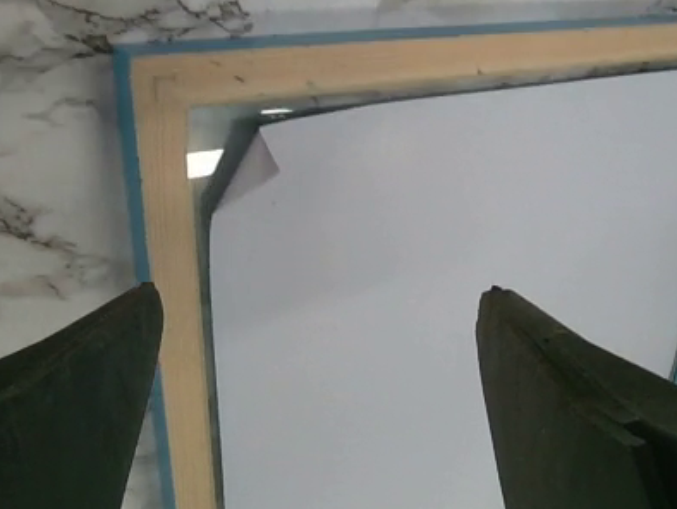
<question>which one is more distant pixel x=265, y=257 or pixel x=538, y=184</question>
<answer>Pixel x=538, y=184.</answer>
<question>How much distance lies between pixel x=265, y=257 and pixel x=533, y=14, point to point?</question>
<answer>14.6 cm.</answer>
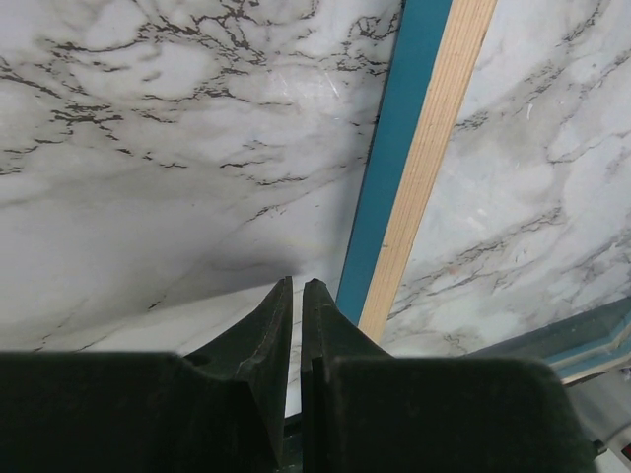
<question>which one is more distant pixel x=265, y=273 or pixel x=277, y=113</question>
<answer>Pixel x=265, y=273.</answer>
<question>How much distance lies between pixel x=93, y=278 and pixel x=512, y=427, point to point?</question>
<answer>12.9 cm.</answer>
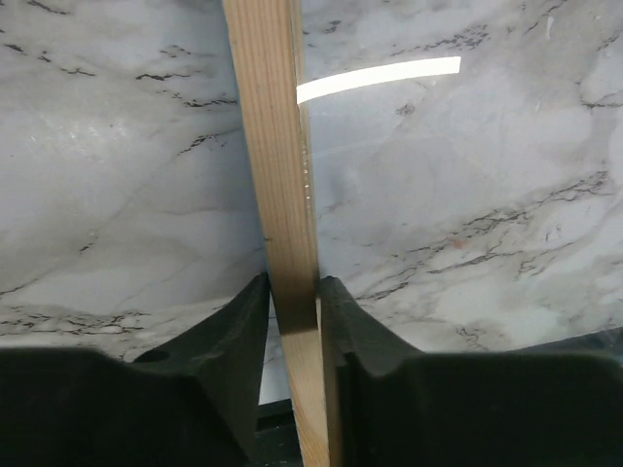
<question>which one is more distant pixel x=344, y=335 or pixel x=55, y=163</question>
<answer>Pixel x=55, y=163.</answer>
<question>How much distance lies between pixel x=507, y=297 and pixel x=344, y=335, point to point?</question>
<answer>14.3 cm.</answer>
